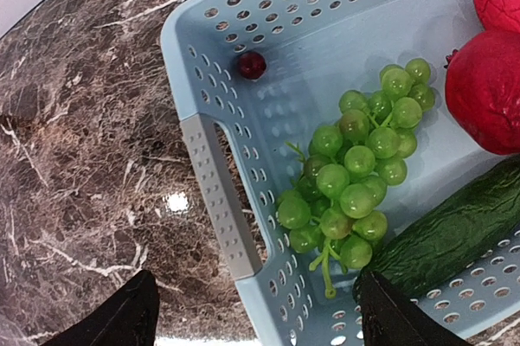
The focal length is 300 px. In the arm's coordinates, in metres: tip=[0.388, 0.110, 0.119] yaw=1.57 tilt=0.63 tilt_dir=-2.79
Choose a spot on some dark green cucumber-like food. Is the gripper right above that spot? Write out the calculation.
Dark green cucumber-like food: pixel (469, 224)
Where the gripper would land: (293, 244)
Offset right in the image ≈ 0.104 m
Offset up in the image ≈ 0.009 m
Image right, in the arm's axes = (cos(yaw), sin(yaw)) = (cos(1.57), sin(1.57)) = (0.001, 1.000)
Image up, in the arm's axes = (-sin(yaw), cos(yaw)) = (-1.000, 0.001)
Move = offset right × image right + offset up × image up = 0.104 × (0.001, 1.000) + 0.009 × (-1.000, 0.001) = (-0.009, 0.104) m
Target = tip + move = (0.388, 0.110) + (-0.009, 0.104) = (0.379, 0.214) m
Distance to move = √((-0.009)² + 0.104²) = 0.104 m
Lined up (within 0.02 m)? 0.104 ≥ 0.02, so no
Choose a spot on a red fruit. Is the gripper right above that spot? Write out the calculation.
Red fruit: pixel (494, 84)
Where the gripper would land: (293, 244)
Offset right in the image ≈ 0.114 m
Offset up in the image ≈ 0.082 m
Image right, in the arm's axes = (cos(yaw), sin(yaw)) = (cos(1.57), sin(1.57)) = (0.001, 1.000)
Image up, in the arm's axes = (-sin(yaw), cos(yaw)) = (-1.000, 0.001)
Move = offset right × image right + offset up × image up = 0.114 × (0.001, 1.000) + 0.082 × (-1.000, 0.001) = (-0.082, 0.114) m
Target = tip + move = (0.388, 0.110) + (-0.082, 0.114) = (0.306, 0.224) m
Distance to move = √((-0.082)² + 0.114²) = 0.140 m
Lined up (within 0.02 m)? 0.140 ≥ 0.02, so no
